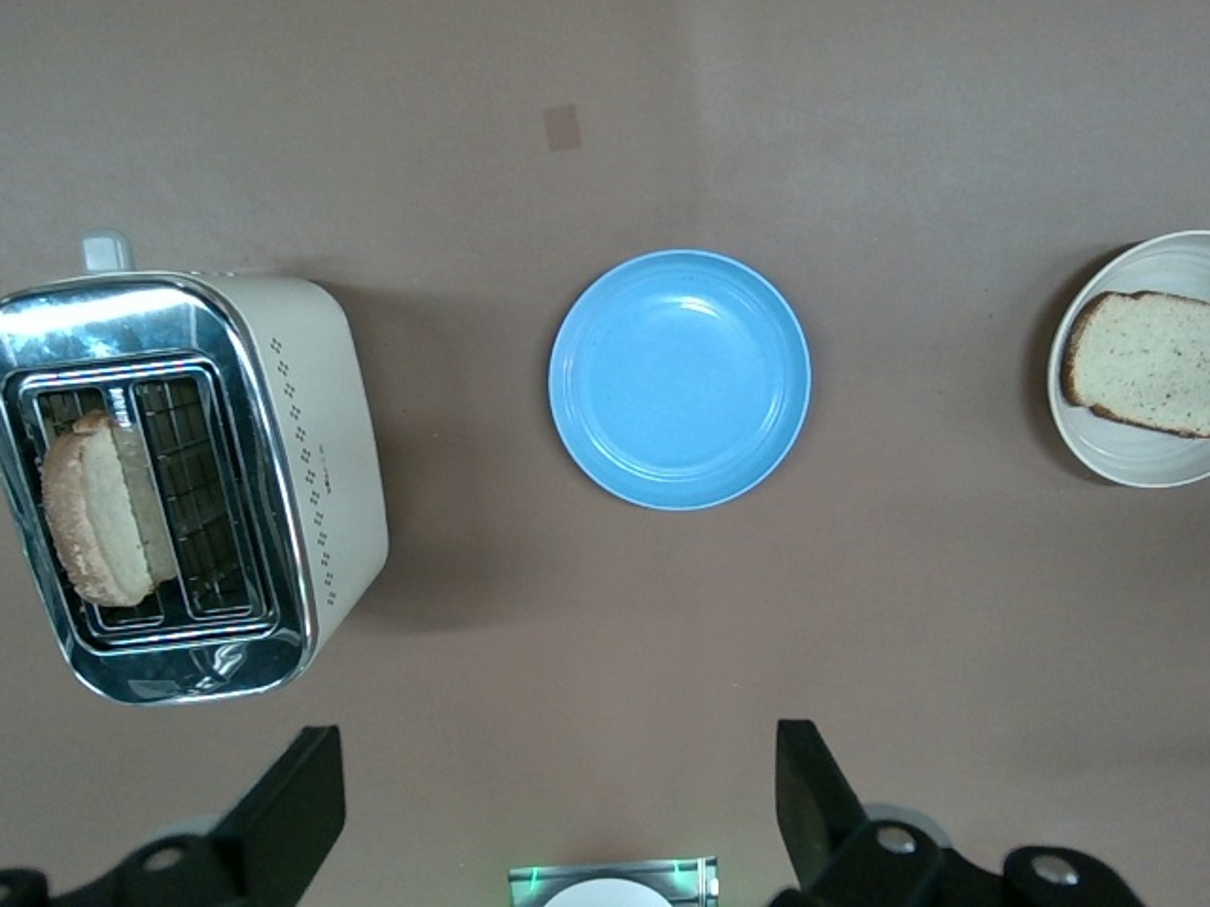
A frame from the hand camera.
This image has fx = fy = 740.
Which side, right or left, should the arm veer to deliberately nudge the toaster?
Left
If I flick the toaster sideways toward whichever left-or-right border of the image is farthest, does it go left or right?
Right
